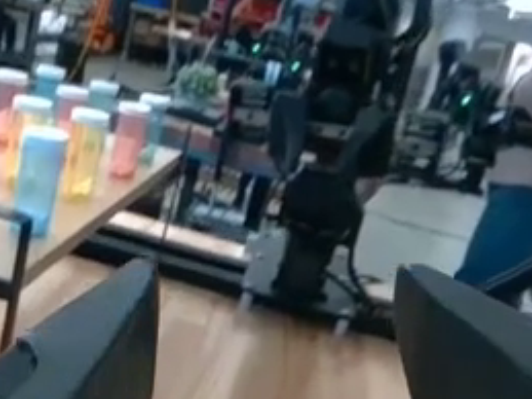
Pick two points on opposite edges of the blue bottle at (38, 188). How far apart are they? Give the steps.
Actual size ≈ 6.1 cm
Opposite edges: (34, 235), (45, 128)
Size in pixels = √((45 - 34)² + (235 - 128)²) = 108 px
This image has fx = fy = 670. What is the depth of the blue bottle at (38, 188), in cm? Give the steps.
Depth = focal length · actual size / size in pixels = 670 · 6.1 / 108 = 37.8 cm
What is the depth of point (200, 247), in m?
0.802
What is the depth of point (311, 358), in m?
0.629
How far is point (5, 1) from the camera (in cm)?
434.9
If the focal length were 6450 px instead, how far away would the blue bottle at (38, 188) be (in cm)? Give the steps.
Depth = focal length · actual size / size in pixels = 6450 · 6.1 / 108 = 364.3 cm
